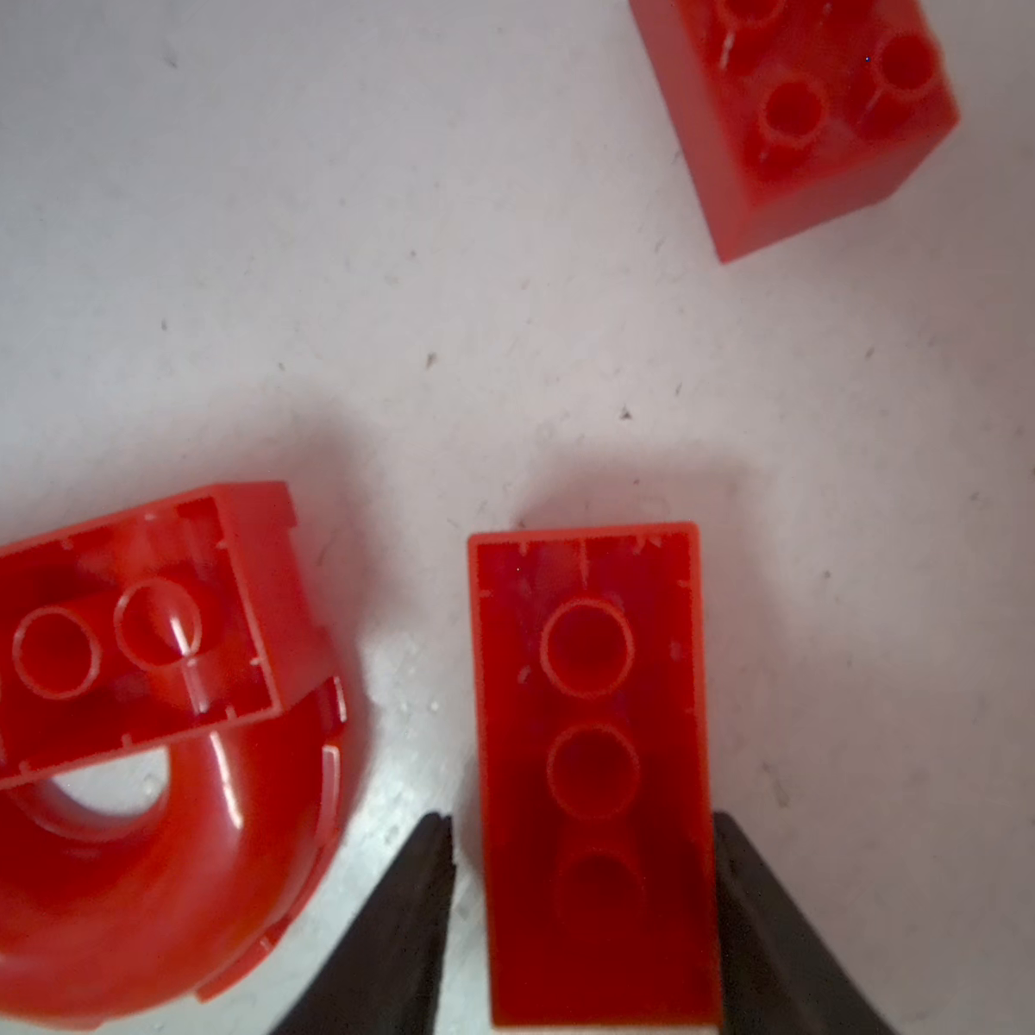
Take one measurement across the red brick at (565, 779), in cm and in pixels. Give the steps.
Real size ~ 3.2 cm
Endpoints: (481, 784), (706, 773)
Size in pixels = sqrt((706 - 481)**2 + (784 - 773)**2) = 225 px
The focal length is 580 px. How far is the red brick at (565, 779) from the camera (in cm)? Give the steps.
Distance from the camera = focal length * real size / size in pixels = 580 * 3.2 / 225 = 8.2 cm
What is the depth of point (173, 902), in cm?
9.4
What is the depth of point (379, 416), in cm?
10.5
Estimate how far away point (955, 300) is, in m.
0.100
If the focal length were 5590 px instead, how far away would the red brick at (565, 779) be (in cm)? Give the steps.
Distance from the camera = focal length * real size / size in pixels = 5590 * 3.2 / 225 = 79.5 cm
